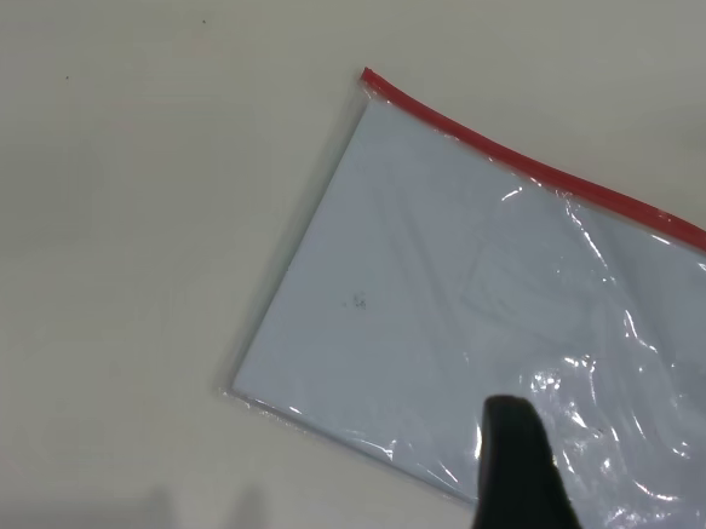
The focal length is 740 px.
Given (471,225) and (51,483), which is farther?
(471,225)

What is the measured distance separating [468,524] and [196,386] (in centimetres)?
17.1

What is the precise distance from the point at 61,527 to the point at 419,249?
0.249 metres

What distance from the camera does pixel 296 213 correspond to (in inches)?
17.71

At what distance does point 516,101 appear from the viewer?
1.663 ft

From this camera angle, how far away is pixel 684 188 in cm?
50.6

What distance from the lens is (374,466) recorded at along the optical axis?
415 millimetres

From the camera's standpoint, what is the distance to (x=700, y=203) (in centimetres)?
50.4

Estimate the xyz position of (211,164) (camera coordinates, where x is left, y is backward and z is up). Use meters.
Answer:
(0.084, -0.443, 0.059)

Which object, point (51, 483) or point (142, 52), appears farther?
point (142, 52)

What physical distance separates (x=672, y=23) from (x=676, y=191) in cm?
14.6

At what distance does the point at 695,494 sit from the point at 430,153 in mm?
263

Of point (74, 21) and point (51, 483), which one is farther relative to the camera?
point (74, 21)

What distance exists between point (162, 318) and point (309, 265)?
8.9 cm

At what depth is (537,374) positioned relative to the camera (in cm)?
45.0

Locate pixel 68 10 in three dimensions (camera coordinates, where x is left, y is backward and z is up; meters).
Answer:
(0.166, -0.446, 0.149)

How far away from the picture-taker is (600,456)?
0.440 meters

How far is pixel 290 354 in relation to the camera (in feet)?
1.380

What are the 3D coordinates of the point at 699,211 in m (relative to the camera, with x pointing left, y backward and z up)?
(-0.234, -0.501, 0.036)

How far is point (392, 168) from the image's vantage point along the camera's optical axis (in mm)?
473

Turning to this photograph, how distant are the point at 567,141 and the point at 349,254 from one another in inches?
6.89
